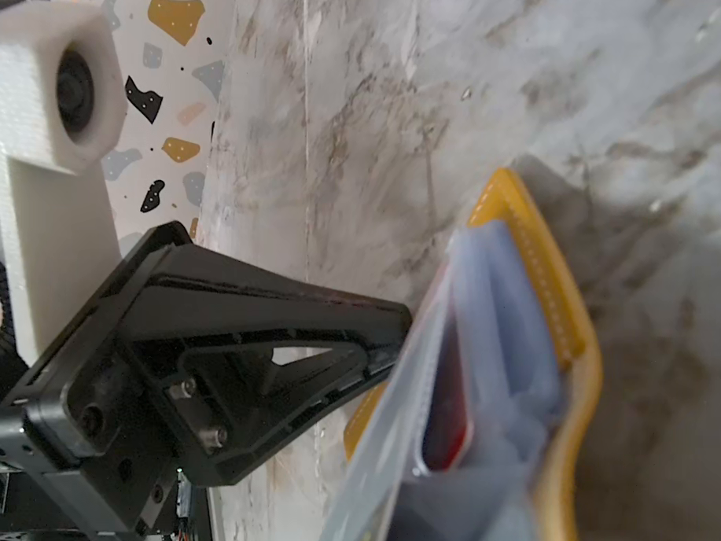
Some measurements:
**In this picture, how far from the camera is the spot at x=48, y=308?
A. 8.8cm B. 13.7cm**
B

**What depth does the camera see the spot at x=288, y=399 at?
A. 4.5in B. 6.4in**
B

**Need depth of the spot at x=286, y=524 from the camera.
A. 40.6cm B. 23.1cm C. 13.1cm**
B

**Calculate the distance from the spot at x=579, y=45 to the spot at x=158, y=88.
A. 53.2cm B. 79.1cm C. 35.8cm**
A

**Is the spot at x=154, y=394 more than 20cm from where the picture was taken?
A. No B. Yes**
A

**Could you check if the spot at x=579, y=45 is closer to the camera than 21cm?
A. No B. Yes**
B

